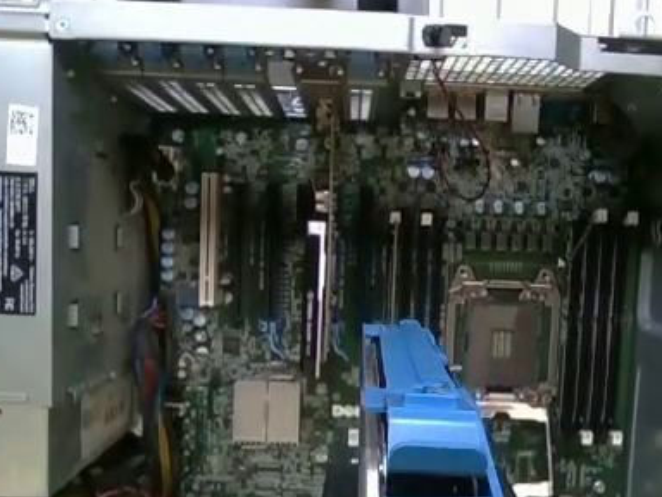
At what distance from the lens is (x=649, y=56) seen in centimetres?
31.8

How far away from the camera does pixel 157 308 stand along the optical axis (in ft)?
1.396

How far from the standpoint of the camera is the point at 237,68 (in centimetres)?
34.4

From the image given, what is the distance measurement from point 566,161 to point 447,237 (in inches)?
3.71

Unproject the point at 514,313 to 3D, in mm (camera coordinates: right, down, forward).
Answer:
(124, 43, 451)

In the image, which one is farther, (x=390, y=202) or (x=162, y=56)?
(x=390, y=202)

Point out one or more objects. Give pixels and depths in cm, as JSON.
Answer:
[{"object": "disk", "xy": [426, 480], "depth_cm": 12.1}, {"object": "motherboard", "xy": [504, 221], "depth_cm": 45.1}, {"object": "processor socket", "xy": [502, 332], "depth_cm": 45.1}]

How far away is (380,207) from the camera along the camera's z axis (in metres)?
0.453

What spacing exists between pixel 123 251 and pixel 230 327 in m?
0.090

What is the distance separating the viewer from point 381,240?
0.451m

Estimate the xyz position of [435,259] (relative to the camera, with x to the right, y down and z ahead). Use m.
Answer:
(0.069, 0.008, 0.450)

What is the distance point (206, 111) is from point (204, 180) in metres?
0.043

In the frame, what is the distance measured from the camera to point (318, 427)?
17.95 inches

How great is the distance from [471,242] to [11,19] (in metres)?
0.285

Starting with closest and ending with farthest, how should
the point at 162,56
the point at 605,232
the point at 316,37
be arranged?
the point at 316,37, the point at 162,56, the point at 605,232

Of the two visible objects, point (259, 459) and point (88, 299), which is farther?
point (259, 459)

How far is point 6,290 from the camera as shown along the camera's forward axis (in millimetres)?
313

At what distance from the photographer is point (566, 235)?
450 mm
